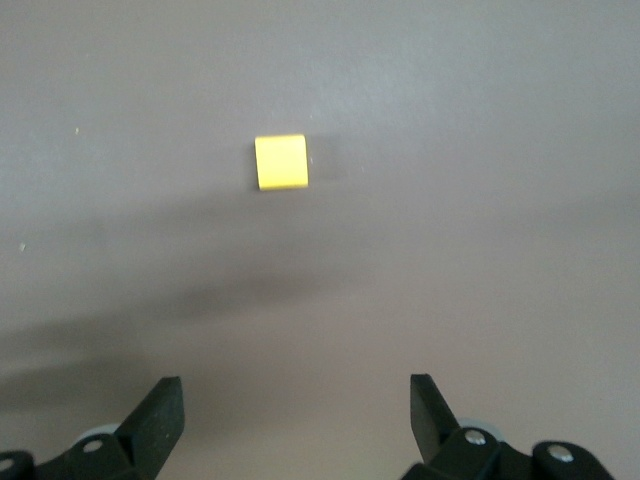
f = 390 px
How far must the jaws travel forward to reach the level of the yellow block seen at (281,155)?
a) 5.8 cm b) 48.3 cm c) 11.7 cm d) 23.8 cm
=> d
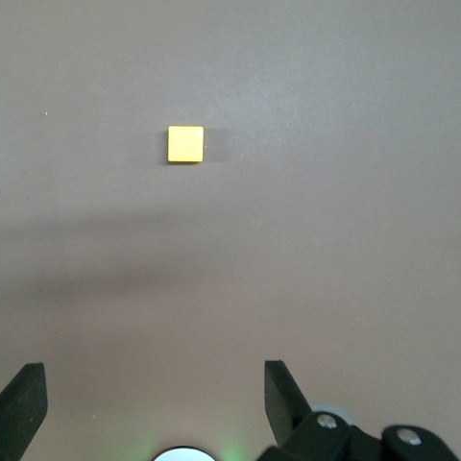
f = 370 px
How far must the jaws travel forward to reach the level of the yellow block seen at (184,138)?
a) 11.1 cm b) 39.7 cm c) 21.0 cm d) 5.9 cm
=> b
